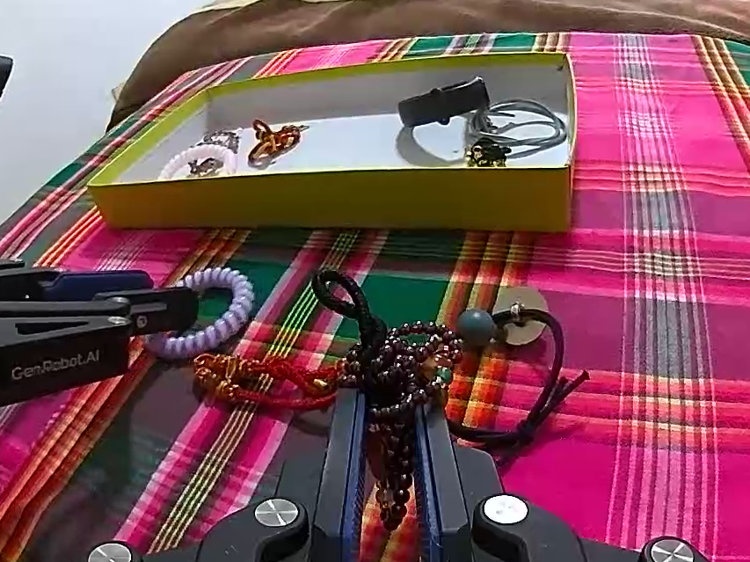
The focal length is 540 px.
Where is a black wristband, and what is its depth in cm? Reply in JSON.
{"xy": [447, 102], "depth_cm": 28.1}
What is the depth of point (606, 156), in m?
0.268
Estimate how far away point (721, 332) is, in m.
0.167
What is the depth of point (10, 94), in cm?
124.0
